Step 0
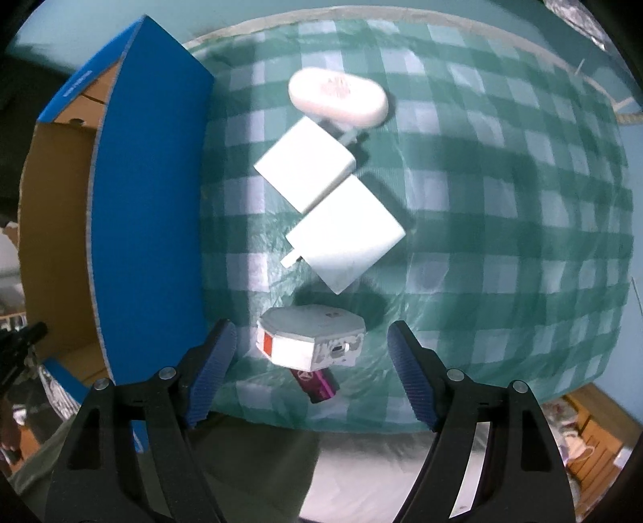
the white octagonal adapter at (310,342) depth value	11.9 centimetres
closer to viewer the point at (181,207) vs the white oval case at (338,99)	the white oval case at (338,99)
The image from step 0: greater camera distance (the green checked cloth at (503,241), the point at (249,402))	the point at (249,402)
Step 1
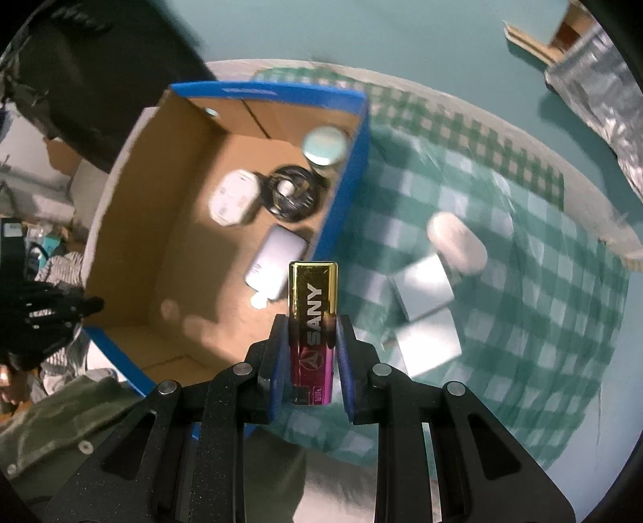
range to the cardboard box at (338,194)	16.1 centimetres
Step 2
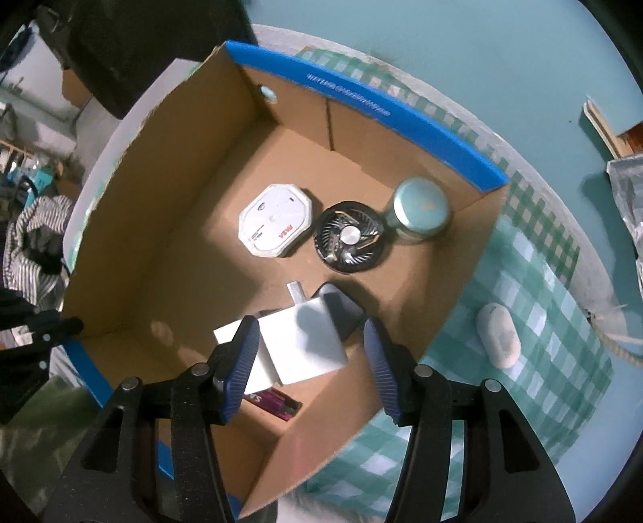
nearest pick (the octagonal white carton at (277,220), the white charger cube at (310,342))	the white charger cube
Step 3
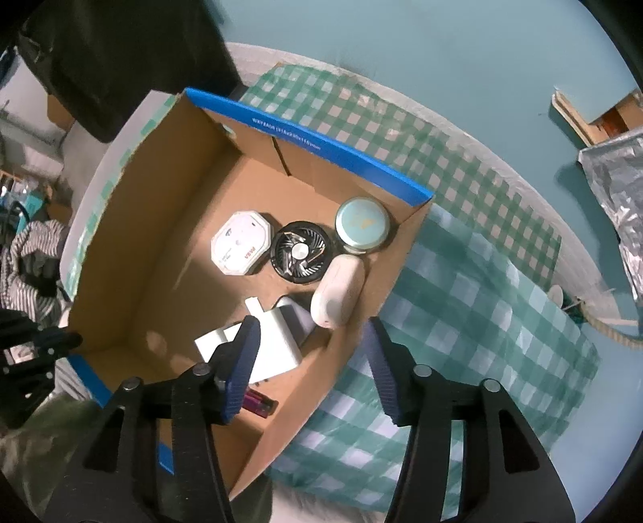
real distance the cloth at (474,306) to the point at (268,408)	25.6 centimetres
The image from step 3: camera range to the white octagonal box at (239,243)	23.8 centimetres
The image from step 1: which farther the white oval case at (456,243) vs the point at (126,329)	the point at (126,329)
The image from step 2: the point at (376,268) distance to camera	21.8 centimetres
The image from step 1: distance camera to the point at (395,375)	6.9 centimetres
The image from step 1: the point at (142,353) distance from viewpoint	22.1 centimetres
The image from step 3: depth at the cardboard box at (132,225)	19.9 centimetres
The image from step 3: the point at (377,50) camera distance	45.2 centimetres
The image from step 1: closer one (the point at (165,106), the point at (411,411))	the point at (411,411)
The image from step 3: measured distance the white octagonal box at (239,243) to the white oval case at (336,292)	10.9 centimetres
